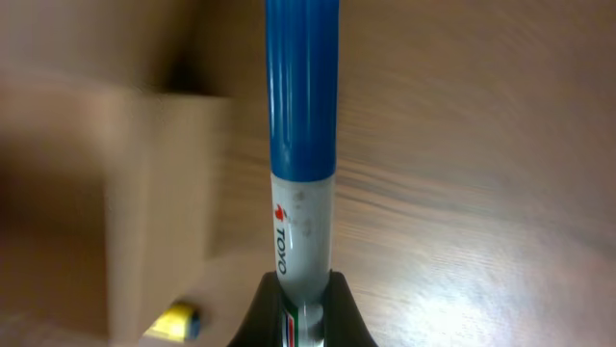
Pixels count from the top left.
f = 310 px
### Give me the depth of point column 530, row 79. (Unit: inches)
7.9 in

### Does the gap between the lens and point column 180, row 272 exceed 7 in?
yes

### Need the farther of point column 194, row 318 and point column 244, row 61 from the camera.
point column 194, row 318

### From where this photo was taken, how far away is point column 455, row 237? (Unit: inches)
9.0 in

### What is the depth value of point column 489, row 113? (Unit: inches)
8.2 in

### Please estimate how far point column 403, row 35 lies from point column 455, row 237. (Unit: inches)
5.8 in

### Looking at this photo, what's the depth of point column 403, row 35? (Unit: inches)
8.0 in

